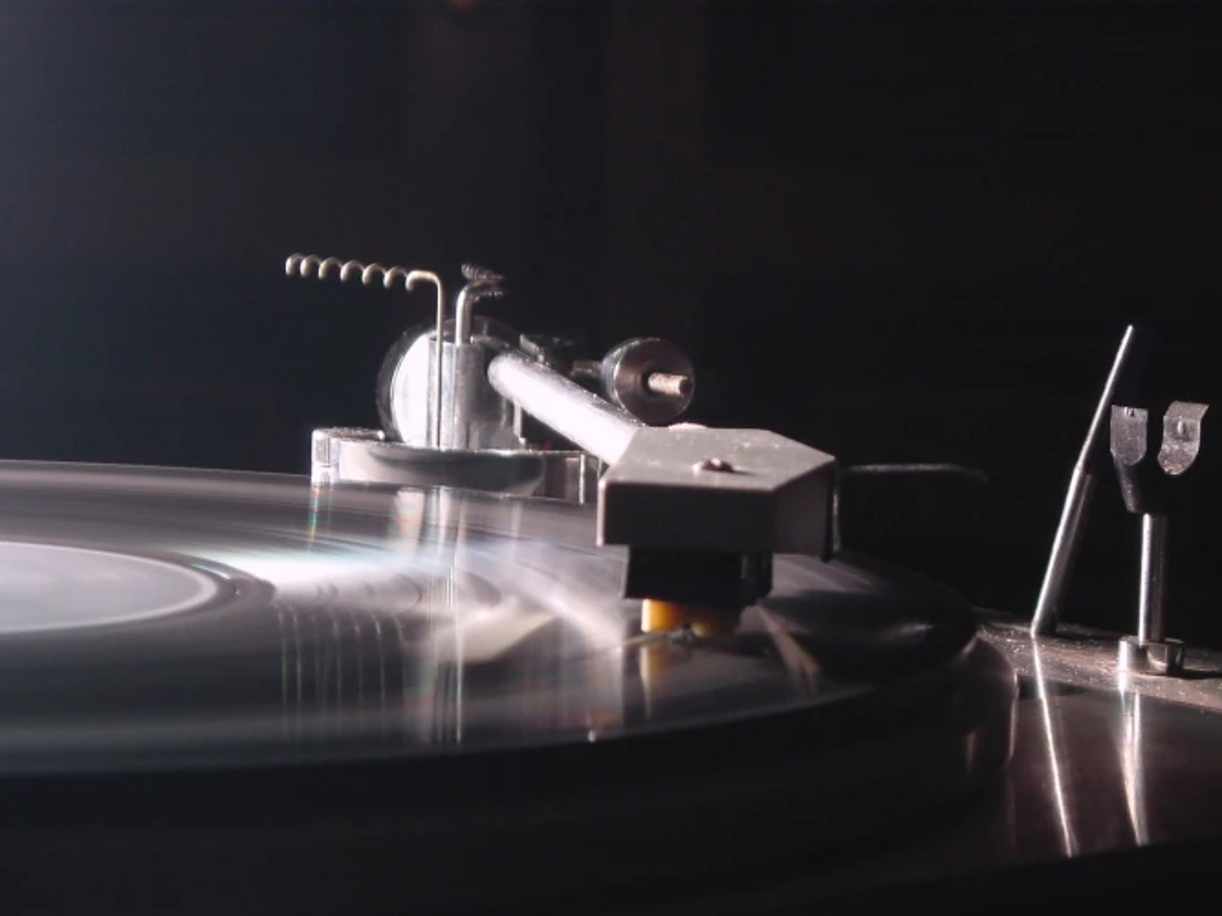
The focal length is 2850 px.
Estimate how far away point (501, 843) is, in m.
0.27
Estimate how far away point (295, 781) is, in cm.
26.4
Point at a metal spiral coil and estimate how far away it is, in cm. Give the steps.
Pixel: (389, 281)
Opposite edges: (312, 255), (440, 446)
Size in the image = √((440 - 312)² + (446 - 255)²) = 230 px
Actual size ≈ 4.5 cm
Depth = focal length × actual size / size in the image = 2850 × 4.5 / 230 = 55.8 cm
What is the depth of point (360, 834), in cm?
26.3
